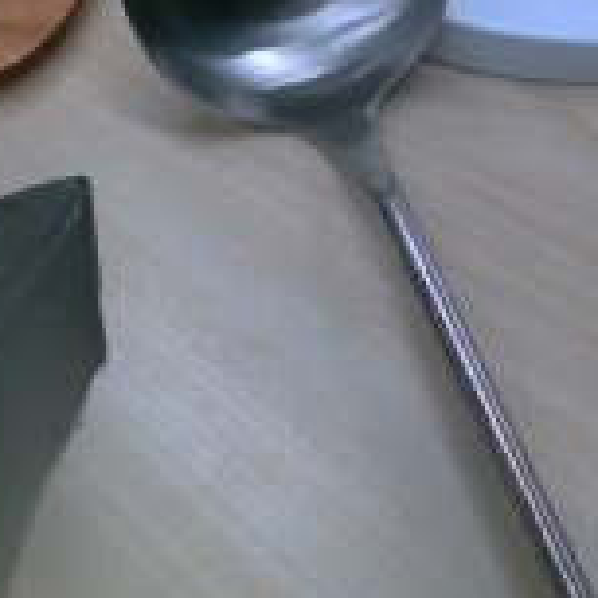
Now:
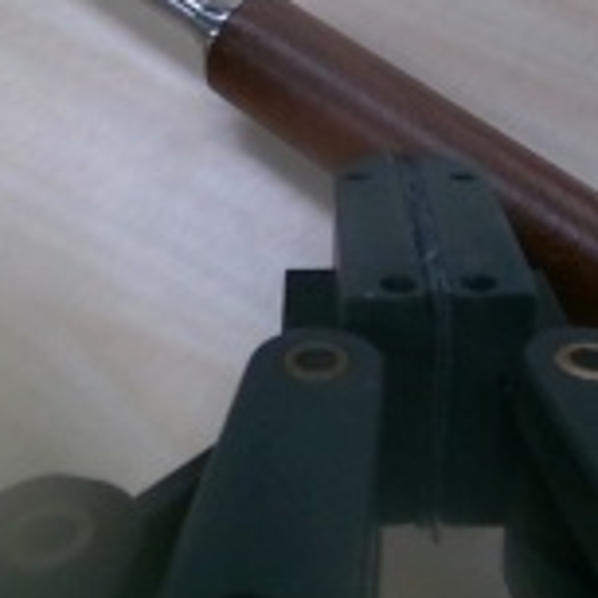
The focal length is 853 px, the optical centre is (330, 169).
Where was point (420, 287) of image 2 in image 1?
on the gripper
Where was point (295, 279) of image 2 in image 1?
on the gripper
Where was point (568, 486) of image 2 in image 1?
on the gripper
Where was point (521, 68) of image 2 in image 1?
out of view
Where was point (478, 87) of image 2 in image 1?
out of view
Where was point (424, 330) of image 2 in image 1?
on the gripper
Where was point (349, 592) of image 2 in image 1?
on the gripper
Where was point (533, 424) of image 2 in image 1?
on the gripper
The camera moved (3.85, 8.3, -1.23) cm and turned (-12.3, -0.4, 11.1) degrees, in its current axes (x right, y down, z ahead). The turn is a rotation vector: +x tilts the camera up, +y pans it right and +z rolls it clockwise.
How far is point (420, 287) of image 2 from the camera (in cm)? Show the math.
Match in image 1: it moves with the camera, so can't triangulate
Depth by eye: about 7.5 cm
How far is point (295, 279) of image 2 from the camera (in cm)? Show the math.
Match in image 1: it moves with the camera, so can't triangulate
Depth by eye: about 8.6 cm
